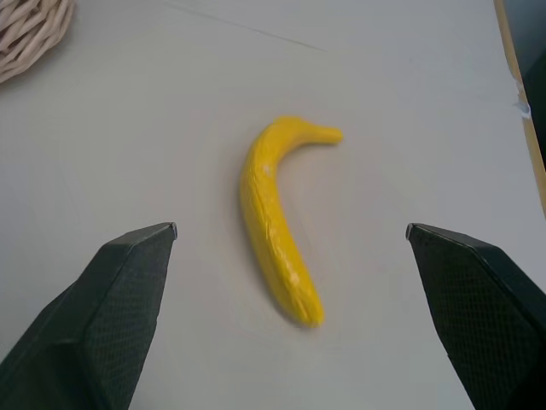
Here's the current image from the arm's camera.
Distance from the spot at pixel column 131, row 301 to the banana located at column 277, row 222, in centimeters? ~12.9cm
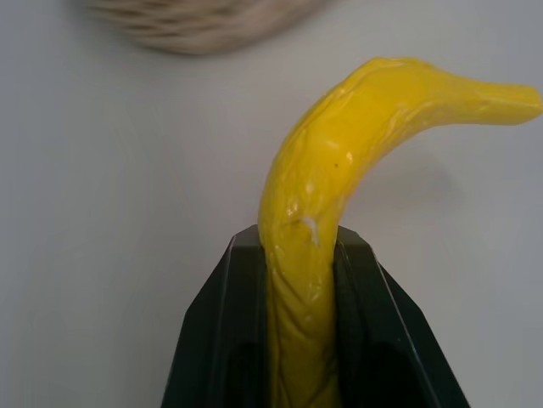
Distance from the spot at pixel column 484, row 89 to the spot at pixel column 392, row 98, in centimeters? ~3.2cm
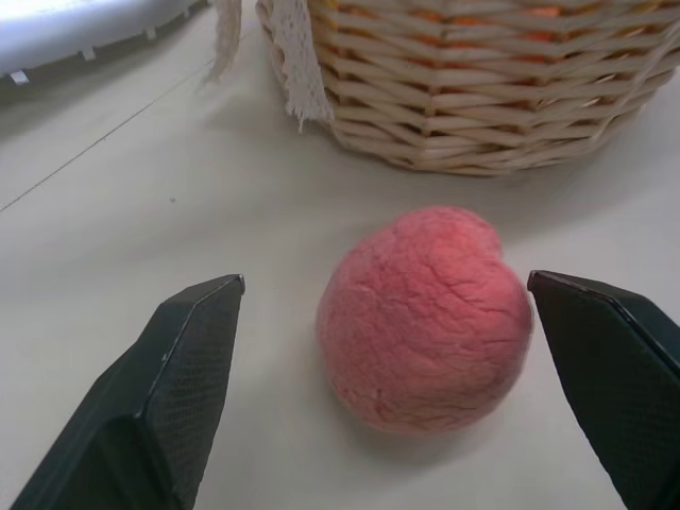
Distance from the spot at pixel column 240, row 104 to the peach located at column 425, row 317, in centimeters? ~17.7cm
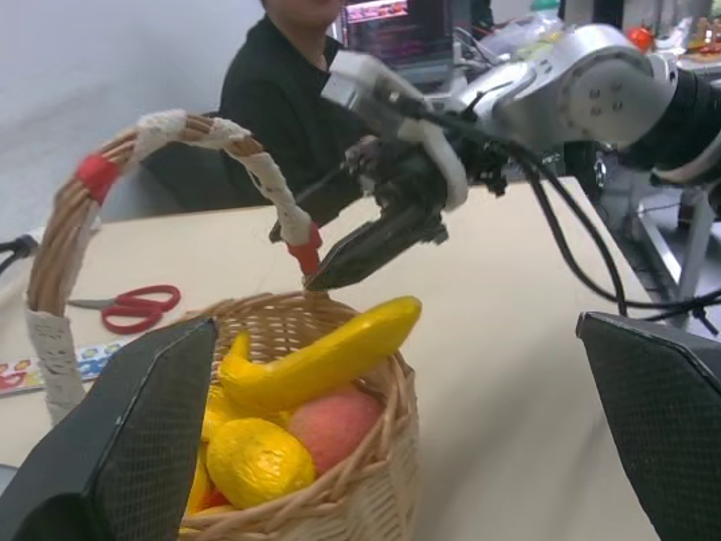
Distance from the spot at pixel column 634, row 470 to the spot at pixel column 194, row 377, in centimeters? ~7.3cm
